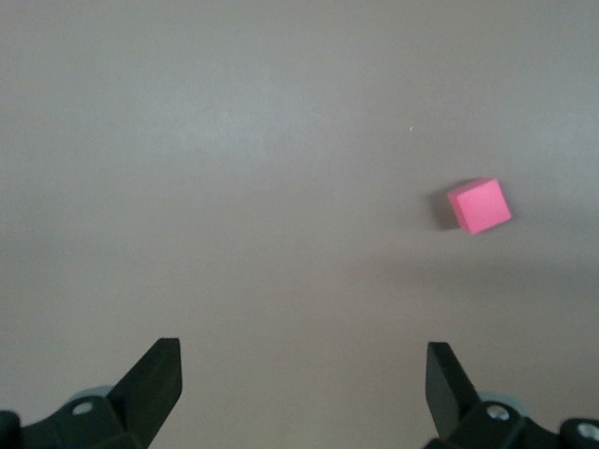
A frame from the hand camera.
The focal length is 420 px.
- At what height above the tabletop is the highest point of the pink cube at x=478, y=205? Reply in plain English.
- Its top is 6.1cm up.
